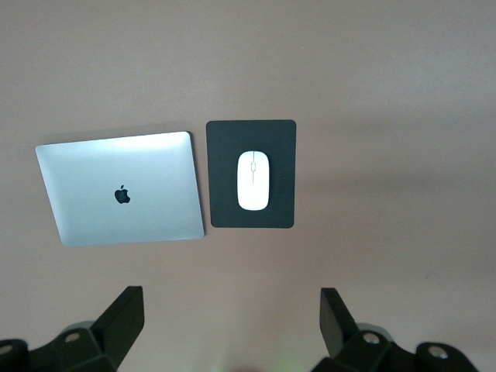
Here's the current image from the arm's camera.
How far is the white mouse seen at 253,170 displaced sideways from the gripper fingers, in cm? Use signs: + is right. 1.6
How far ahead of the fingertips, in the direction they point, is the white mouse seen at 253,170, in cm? 38.5
